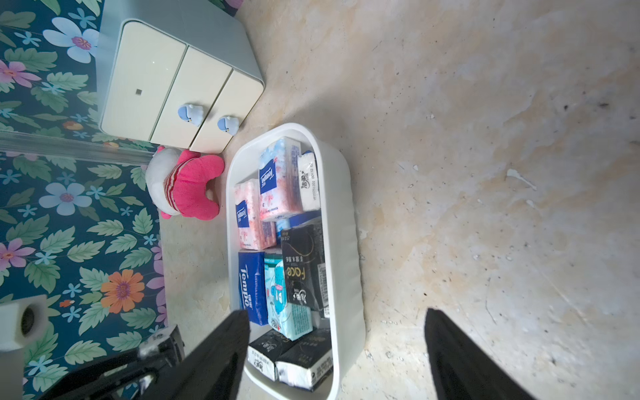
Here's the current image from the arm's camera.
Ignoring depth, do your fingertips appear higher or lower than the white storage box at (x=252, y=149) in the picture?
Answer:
Lower
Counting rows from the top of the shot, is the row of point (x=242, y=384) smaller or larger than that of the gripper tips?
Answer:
Larger
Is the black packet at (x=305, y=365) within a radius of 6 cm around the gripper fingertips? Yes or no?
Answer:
No
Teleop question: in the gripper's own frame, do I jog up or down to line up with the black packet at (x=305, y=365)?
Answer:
down
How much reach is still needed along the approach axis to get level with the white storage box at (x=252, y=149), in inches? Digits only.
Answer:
7.5
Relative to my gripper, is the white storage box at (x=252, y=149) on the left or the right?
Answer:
left
